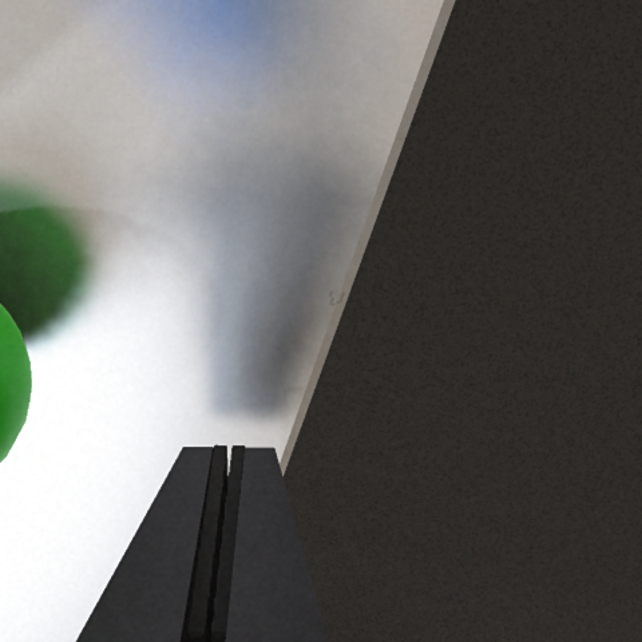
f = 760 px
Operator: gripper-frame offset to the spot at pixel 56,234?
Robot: 0.029 meters to the left / 0.041 meters up / 0.015 meters forward
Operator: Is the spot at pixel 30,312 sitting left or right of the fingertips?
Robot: Left
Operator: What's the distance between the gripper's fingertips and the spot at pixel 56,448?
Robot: 0.039 meters
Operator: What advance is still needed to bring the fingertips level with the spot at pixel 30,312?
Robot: 0.015 meters
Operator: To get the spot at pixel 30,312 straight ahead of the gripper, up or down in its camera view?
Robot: Up
